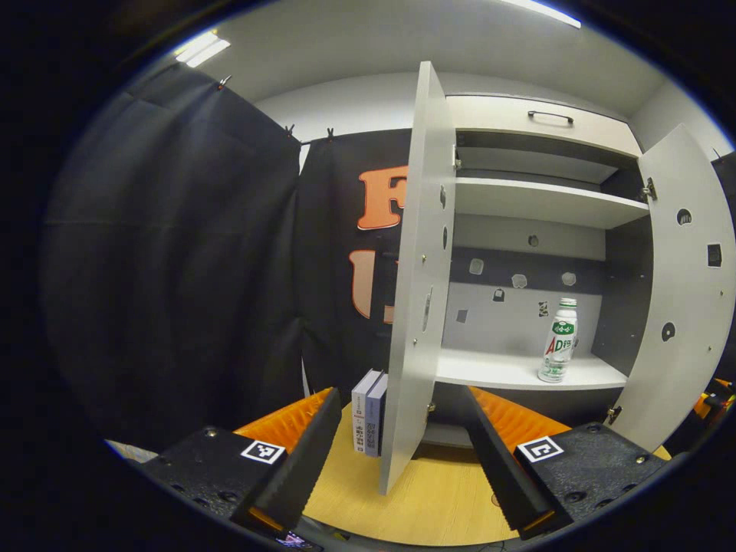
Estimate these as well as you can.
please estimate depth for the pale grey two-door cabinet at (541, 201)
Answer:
I'd estimate 0.441m.
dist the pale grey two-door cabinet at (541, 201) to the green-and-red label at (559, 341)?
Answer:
Roughly 0.363m in a straight line.
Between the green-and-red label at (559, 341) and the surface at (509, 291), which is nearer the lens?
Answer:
The green-and-red label at (559, 341), I think.
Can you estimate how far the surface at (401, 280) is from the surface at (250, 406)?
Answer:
It's about 0.945m.
